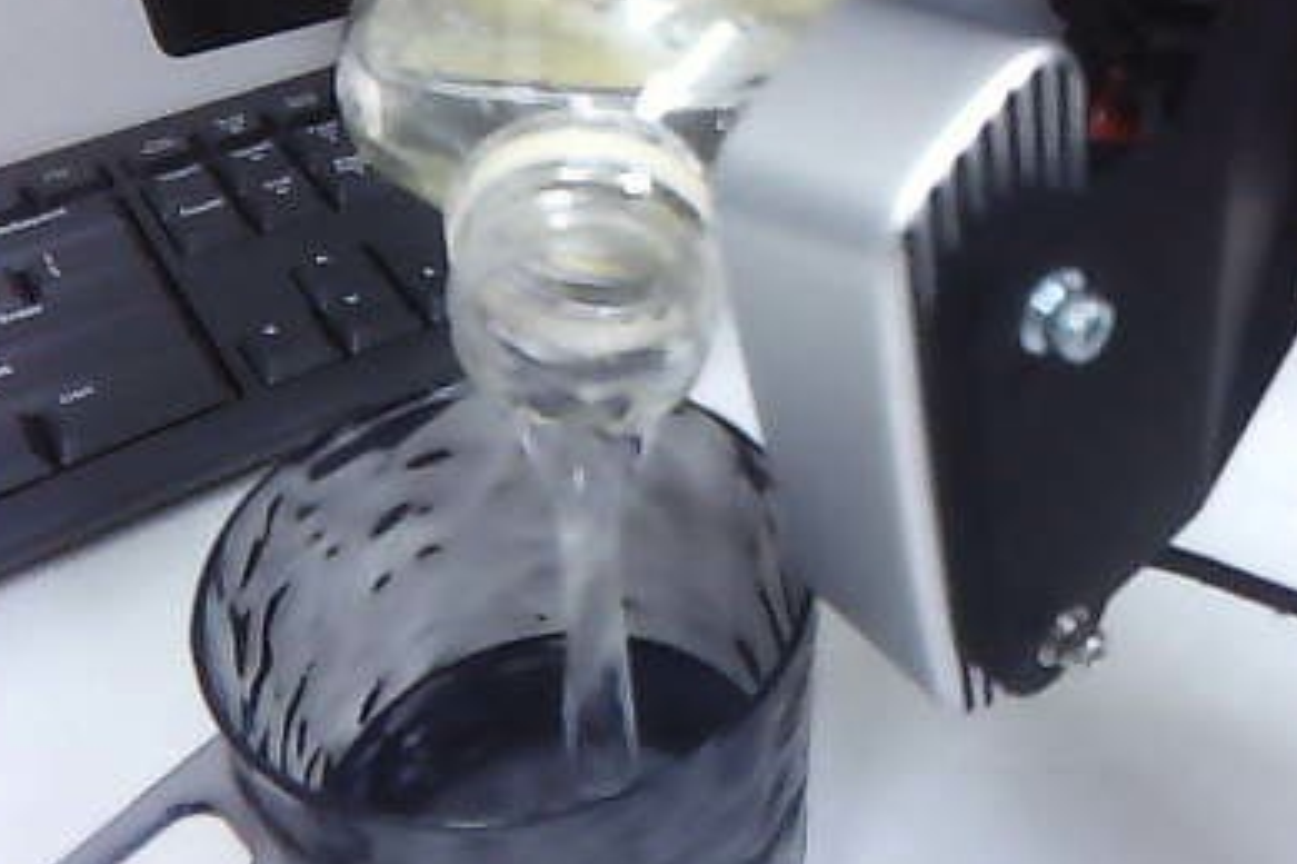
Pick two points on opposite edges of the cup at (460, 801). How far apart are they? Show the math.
Physical size ≈ 8.1 cm
Edge pixels: (149, 790), (802, 815)
Size in the image = √((802 - 149)² + (815 - 790)²) = 653 px
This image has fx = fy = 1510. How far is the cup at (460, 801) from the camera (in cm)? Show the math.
Distance = focal length · physical size / size in the image = 1510 · 8.1 / 653 = 18.7 cm
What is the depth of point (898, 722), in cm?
28.9
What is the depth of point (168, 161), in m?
0.39
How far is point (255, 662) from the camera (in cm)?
19.9
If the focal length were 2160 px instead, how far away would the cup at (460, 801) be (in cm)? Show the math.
Distance = focal length · physical size / size in the image = 2160 · 8.1 / 653 = 26.8 cm
